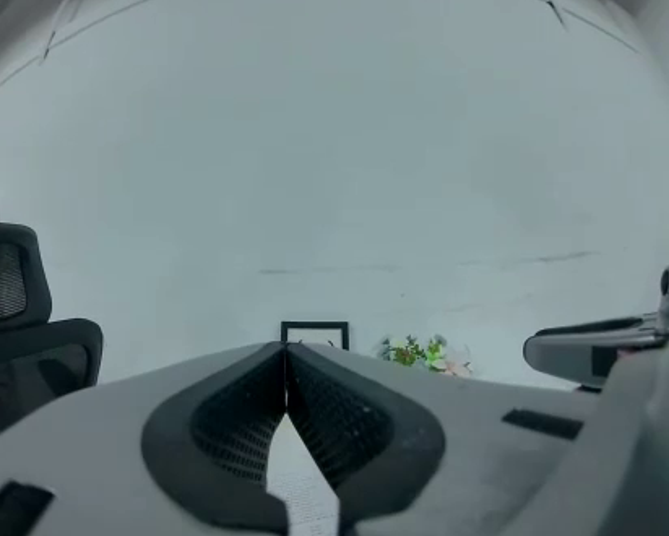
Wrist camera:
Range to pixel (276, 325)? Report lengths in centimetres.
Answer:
56.7 cm
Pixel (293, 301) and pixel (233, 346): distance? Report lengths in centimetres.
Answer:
18.8 cm
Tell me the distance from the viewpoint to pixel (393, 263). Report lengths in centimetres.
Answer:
57.9 cm
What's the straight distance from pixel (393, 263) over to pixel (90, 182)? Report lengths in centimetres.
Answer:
93.6 cm
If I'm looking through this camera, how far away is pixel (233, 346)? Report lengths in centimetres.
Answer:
56.2 cm
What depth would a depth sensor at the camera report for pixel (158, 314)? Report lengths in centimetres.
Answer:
54.9 cm
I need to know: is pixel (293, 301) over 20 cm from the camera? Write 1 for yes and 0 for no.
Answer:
1
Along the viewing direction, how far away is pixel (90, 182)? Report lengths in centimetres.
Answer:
50.8 cm
